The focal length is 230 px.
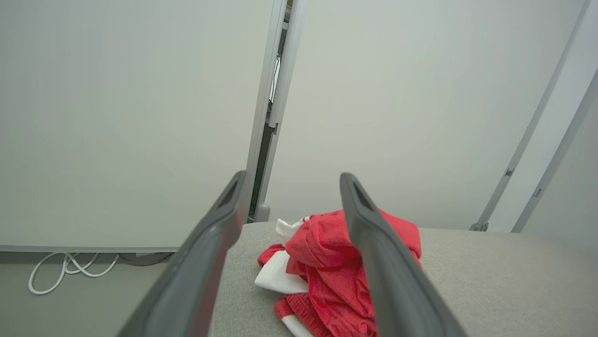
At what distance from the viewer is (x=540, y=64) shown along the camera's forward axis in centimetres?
81.4

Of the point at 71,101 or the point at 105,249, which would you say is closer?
the point at 71,101

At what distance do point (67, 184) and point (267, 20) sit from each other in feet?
2.094

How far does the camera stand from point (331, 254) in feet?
0.712

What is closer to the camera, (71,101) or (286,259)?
(286,259)

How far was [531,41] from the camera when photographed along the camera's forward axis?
0.760m

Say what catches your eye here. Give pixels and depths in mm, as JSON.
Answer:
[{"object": "clothing", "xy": [327, 261], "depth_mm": 222}]

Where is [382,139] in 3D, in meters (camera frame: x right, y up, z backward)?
(0.288, 0.092, -0.760)

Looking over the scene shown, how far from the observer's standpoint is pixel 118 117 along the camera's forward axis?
0.530m

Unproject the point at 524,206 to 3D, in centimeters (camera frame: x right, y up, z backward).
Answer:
(89.2, -15.2, -85.4)

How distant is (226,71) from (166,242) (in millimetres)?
530

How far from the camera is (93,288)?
1.964 feet

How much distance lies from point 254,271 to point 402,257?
30.3cm

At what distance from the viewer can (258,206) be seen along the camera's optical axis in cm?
73.6

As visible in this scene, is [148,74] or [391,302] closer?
[391,302]

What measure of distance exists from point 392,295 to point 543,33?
4.019 feet

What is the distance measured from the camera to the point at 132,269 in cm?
68.3

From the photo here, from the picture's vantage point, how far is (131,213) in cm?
62.4
